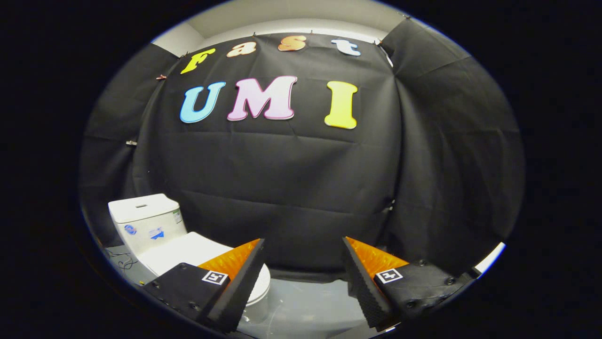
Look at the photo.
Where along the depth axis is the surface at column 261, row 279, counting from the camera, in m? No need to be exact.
~0.36m
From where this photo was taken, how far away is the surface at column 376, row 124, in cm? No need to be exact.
~81cm
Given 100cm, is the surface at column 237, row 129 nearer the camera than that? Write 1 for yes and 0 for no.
1
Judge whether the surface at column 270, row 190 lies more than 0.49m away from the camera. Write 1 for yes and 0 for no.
1
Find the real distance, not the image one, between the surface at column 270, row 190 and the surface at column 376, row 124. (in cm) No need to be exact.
~75cm
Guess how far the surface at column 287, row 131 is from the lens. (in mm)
~784mm
